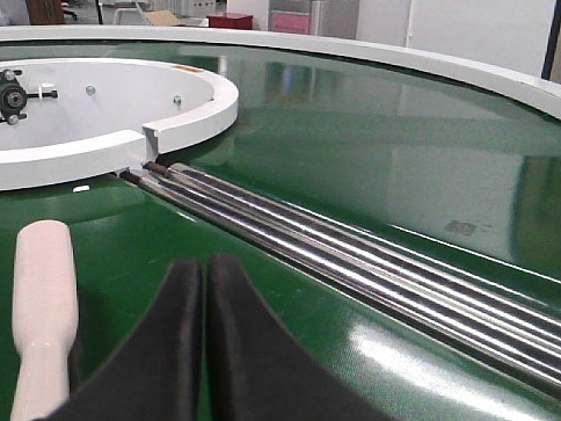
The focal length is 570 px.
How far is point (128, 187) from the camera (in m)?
0.648
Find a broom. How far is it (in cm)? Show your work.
Position in the image: (43, 289)
Edges: (11, 330), (75, 333)
Apparent span = √((75 - 11)² + (333 - 330)²) = 64 px
True span ≈ 3.7 cm
Distance = focal length · true span / apparent span = 570 · 3.7 / 64 = 33.0 cm
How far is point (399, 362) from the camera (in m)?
0.376
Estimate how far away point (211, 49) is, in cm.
156.9
